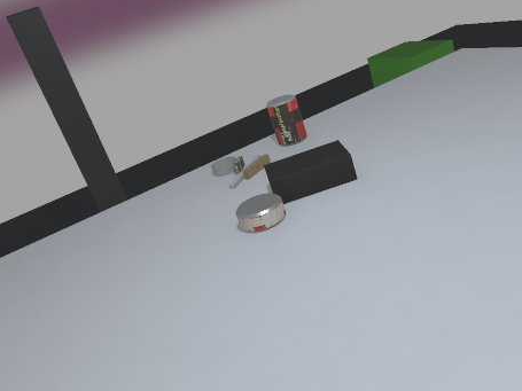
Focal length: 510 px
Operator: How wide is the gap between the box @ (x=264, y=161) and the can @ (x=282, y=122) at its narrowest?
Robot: 3.4 inches.
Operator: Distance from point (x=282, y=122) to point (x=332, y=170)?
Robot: 12.7 inches.
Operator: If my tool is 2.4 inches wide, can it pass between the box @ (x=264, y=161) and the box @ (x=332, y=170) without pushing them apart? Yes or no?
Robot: Yes.
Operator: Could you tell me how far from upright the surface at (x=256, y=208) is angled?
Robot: 89 deg.
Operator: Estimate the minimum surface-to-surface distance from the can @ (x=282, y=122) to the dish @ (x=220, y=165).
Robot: 4.6 inches.
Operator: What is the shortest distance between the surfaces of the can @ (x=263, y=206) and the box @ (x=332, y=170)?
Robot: 0.3 inches.
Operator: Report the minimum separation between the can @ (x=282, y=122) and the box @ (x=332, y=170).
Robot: 8.6 inches.
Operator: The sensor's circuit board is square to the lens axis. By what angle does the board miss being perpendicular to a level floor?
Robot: 22 deg.
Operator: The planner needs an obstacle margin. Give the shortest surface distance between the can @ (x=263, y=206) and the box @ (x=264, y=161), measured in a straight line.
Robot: 7.3 inches.
